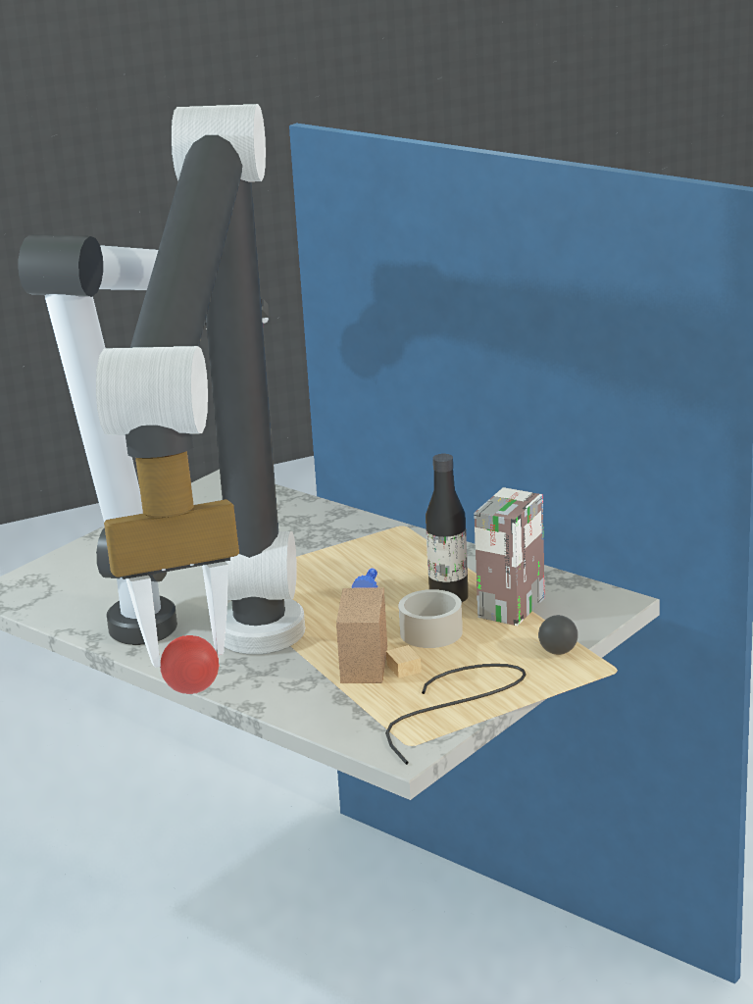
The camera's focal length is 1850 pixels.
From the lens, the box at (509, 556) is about two hundred sixty-eight centimetres away.
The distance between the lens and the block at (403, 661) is two hundred sixty centimetres.
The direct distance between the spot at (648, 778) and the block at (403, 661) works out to eighty-five centimetres.
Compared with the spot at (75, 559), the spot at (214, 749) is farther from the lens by one hundred twelve centimetres.
